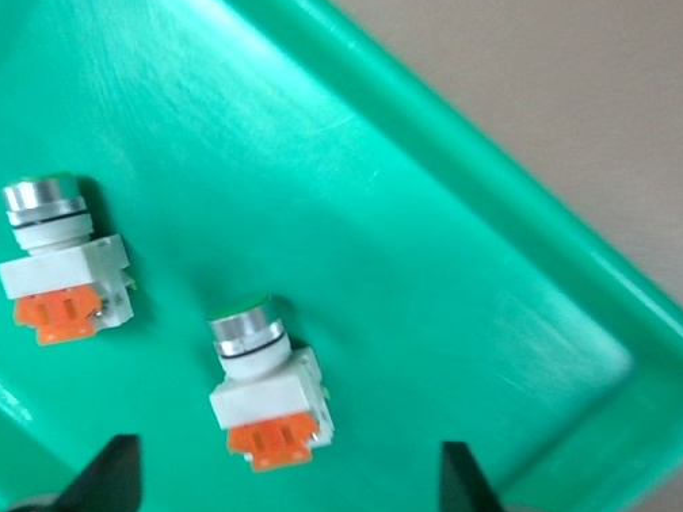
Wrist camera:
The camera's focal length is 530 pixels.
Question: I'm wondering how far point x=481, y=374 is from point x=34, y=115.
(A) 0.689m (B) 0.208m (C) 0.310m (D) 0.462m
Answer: B

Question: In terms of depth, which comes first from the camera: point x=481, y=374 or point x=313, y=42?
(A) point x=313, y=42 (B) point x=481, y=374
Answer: A

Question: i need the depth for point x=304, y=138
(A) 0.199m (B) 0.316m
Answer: A

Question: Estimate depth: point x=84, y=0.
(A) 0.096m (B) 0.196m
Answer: B

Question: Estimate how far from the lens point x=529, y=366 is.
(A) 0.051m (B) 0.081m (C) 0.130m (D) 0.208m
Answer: D

